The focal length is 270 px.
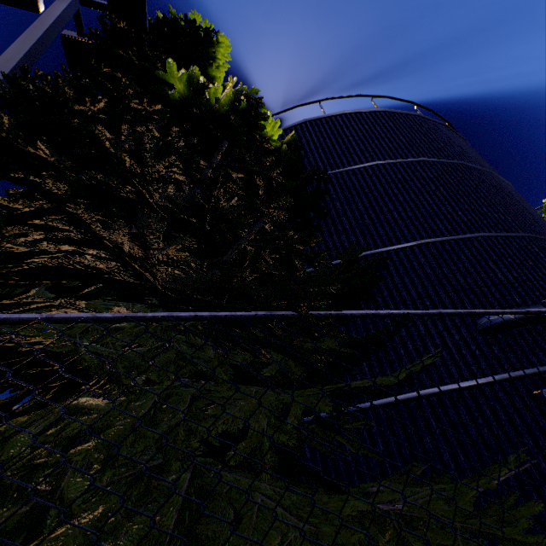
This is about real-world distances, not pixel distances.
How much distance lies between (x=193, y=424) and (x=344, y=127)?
10050 millimetres

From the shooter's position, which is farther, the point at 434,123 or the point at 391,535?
the point at 434,123

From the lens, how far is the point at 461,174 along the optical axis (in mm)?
8250

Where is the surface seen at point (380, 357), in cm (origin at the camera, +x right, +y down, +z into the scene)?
(206, 163, 526)

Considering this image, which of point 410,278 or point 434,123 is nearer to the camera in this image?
point 410,278

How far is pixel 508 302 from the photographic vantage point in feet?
18.3

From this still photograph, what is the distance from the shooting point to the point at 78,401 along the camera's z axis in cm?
245

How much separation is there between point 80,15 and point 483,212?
9962 millimetres

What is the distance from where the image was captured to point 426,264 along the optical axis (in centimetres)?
612

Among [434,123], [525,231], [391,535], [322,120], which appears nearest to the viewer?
[391,535]

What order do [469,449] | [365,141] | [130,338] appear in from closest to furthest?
1. [130,338]
2. [469,449]
3. [365,141]

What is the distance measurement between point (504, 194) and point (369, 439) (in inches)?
332

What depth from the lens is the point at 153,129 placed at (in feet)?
7.89

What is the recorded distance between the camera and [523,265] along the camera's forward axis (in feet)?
20.5

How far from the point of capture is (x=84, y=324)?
2373 mm

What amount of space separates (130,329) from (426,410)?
4.85 m

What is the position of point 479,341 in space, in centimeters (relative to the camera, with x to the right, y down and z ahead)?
(388, 129, 512)

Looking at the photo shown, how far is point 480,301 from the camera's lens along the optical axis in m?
5.58

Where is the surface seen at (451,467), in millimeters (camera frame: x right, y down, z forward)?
(2754, 2991, 4207)

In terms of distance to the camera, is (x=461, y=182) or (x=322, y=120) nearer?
(x=461, y=182)

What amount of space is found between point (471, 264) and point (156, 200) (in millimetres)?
6822

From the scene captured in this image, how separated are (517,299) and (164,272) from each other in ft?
23.3

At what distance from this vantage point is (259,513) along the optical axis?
1875 mm
